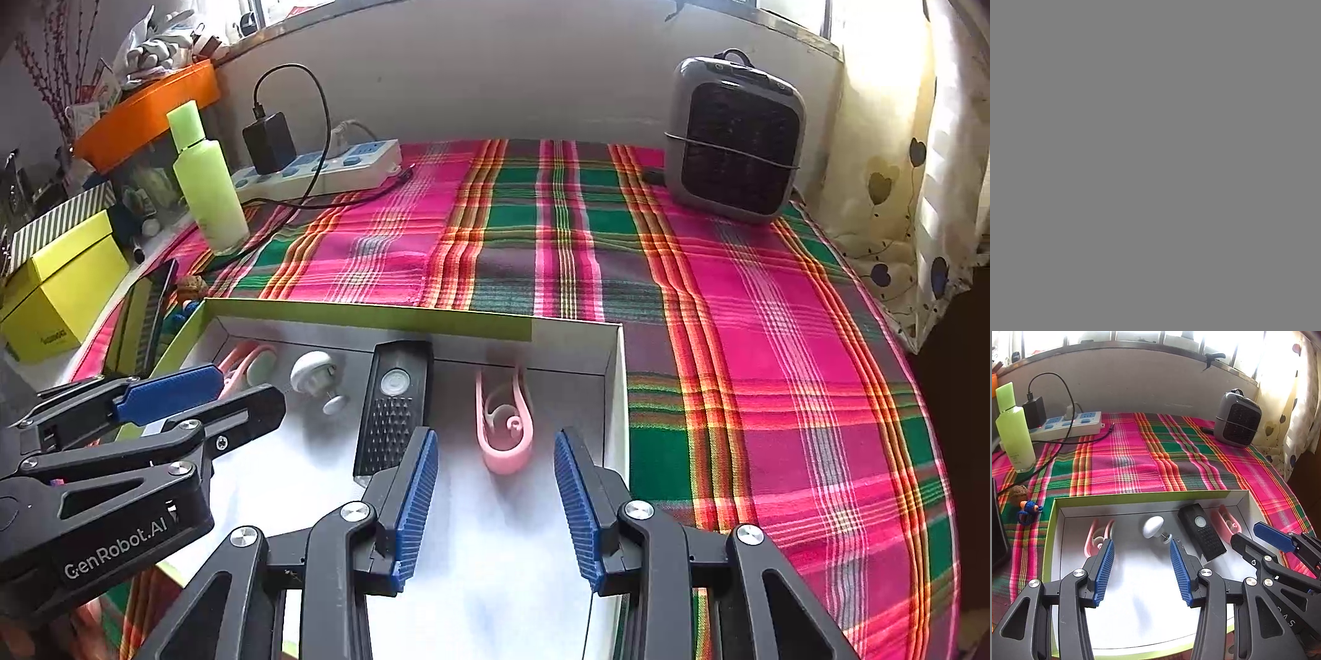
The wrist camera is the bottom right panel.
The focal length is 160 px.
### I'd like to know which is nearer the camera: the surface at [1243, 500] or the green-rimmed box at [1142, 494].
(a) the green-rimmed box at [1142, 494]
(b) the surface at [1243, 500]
(a)

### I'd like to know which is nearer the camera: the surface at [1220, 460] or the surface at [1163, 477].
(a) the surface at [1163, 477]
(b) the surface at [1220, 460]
(a)

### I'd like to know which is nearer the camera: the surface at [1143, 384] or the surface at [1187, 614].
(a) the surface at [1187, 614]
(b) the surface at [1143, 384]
(a)

